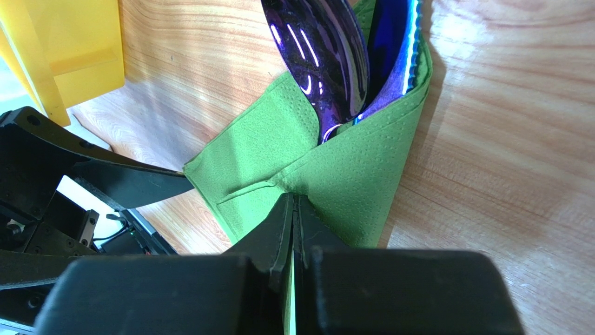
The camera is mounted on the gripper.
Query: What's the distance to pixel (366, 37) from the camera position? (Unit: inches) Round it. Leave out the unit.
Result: 3
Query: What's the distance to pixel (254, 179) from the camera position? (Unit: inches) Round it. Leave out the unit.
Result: 7
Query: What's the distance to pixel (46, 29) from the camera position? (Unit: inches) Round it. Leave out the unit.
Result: 6
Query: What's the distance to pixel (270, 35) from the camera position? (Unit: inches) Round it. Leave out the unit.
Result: 5
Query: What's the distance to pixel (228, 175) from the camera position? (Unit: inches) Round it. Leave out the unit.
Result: 7
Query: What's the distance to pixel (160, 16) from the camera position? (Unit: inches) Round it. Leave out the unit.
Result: 6
